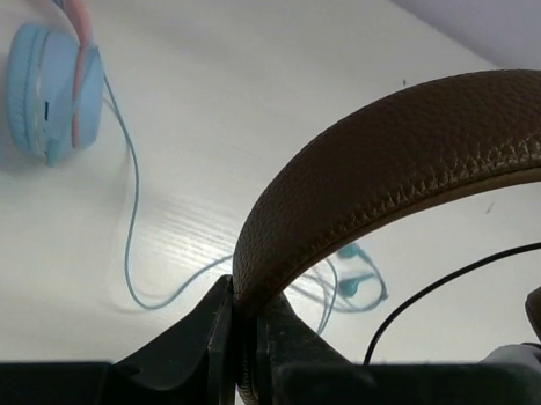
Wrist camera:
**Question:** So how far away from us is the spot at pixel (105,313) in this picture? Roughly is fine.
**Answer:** 33 cm.

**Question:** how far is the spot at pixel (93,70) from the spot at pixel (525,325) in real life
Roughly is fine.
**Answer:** 51 cm.

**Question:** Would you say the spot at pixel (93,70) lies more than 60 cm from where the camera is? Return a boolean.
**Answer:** False

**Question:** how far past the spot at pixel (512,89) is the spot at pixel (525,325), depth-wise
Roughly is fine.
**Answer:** 41 cm.

